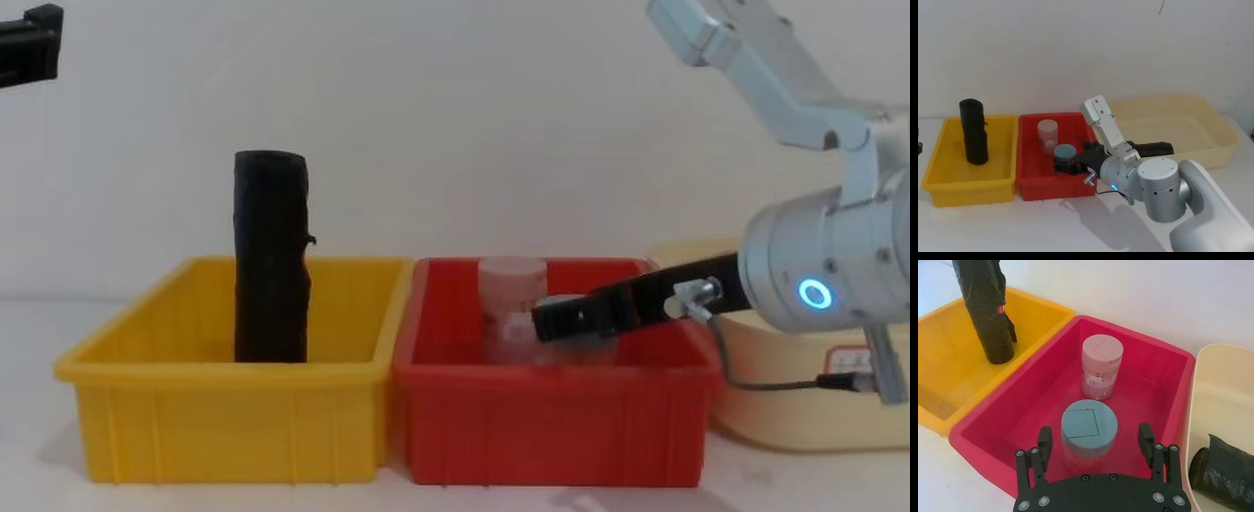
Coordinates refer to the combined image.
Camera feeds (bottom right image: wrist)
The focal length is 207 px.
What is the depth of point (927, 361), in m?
0.30
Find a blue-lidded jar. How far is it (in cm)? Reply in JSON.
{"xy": [1089, 428], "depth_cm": 17.5}
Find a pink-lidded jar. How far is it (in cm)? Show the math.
Location: (1100, 367)
Opposite edges: (1081, 363), (1118, 371)
Apparent size = sqrt((1118 - 1081)**2 + (371 - 363)**2) = 38 px
Physical size ~ 4.7 cm
Distance from the camera = focal length * physical size / apparent size = 207 * 4.7 / 38 = 25.6 cm
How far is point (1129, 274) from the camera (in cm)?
32.3
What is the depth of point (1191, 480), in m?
0.22
